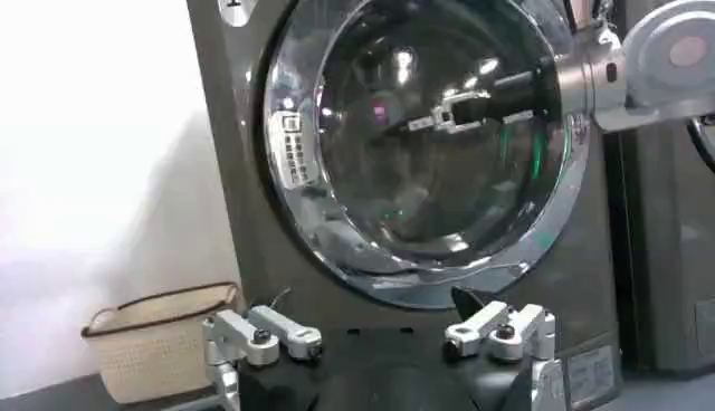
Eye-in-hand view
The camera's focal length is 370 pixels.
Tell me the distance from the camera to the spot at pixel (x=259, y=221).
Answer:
Around 52.4 centimetres
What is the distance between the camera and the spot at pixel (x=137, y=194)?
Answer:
Around 117.3 centimetres
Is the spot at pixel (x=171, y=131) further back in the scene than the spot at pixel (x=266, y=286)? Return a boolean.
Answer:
True
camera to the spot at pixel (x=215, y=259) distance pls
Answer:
Around 125.5 centimetres
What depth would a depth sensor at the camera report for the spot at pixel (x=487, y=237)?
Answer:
Around 63.0 centimetres
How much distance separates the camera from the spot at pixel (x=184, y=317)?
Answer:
Around 90.9 centimetres
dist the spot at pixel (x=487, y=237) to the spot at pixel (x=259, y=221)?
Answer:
Around 37.7 centimetres
